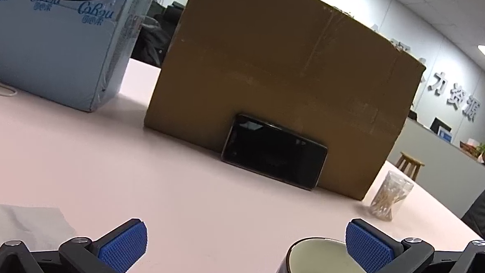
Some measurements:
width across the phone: 80mm
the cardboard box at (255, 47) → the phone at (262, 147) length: 155mm
